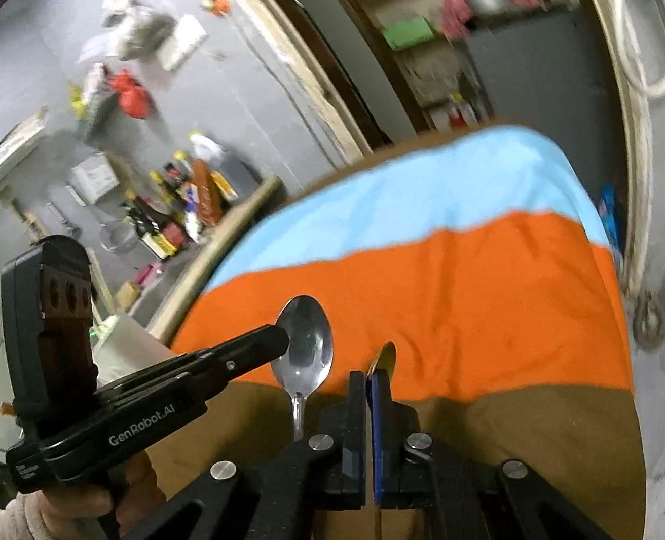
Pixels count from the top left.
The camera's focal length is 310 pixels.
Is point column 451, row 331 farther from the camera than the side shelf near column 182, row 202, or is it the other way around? The side shelf near column 182, row 202
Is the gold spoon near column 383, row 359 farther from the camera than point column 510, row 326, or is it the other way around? Point column 510, row 326
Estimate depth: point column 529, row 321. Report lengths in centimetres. ~15.9cm
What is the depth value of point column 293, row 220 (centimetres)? ~43.6cm
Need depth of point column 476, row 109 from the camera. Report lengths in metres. ~1.327m
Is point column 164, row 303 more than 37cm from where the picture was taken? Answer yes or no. Yes
